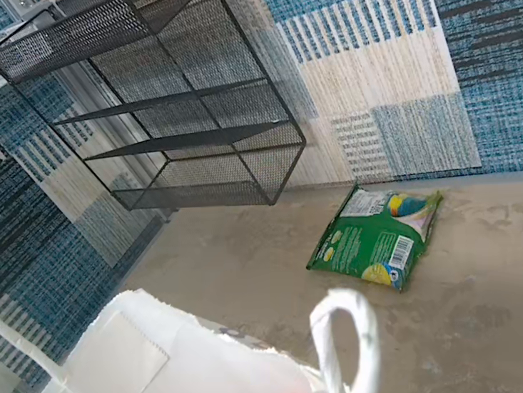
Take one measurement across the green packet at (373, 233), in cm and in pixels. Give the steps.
True span: about 11.1 cm
Opposite edges: (363, 278), (384, 191)
Span in the image = sqrt((384 - 363)^2 + (278 - 191)^2) = 89 px
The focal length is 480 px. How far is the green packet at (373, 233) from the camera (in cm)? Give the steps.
Distance = focal length * true span / span in the image = 480 * 11.1 / 89 = 59.9 cm
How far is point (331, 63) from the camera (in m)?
0.654
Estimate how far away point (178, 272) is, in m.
0.768
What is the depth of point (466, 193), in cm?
61.6
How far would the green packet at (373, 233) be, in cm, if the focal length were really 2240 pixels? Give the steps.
Distance = focal length * true span / span in the image = 2240 * 11.1 / 89 = 279.4 cm
